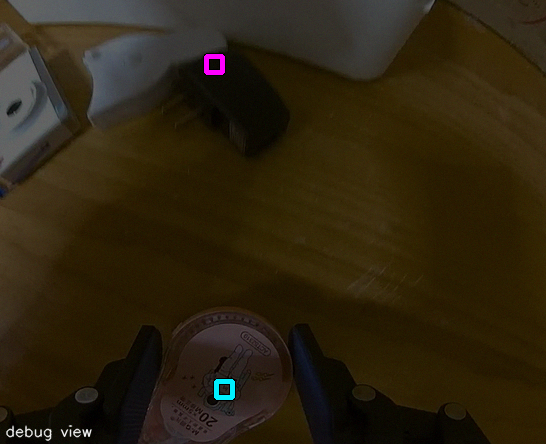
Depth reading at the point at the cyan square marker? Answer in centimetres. 10.0
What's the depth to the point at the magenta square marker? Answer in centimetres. 14.8
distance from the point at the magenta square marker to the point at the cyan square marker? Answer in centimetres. 14.8
